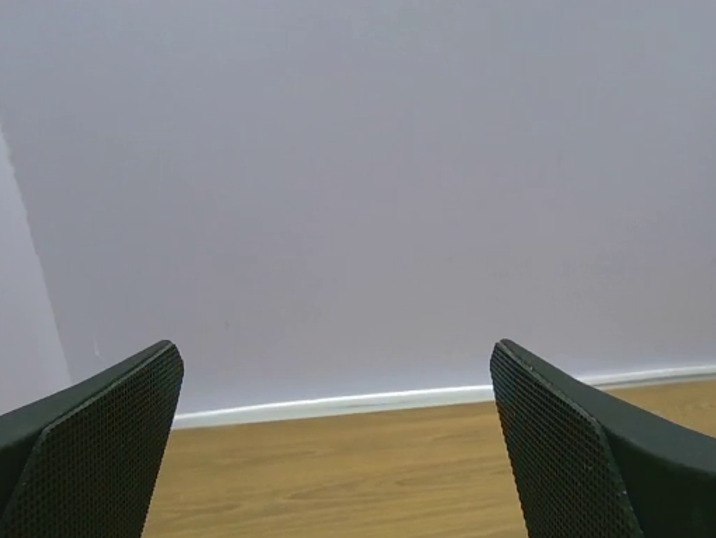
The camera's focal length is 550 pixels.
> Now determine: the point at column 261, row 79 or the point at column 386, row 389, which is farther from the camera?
The point at column 386, row 389.
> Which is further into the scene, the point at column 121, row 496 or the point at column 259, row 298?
Farther: the point at column 259, row 298
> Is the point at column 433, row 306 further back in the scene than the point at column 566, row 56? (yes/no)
Yes.
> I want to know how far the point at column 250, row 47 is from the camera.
Its depth is about 0.602 m.
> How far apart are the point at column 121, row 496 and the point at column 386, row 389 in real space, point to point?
About 0.691 m apart.
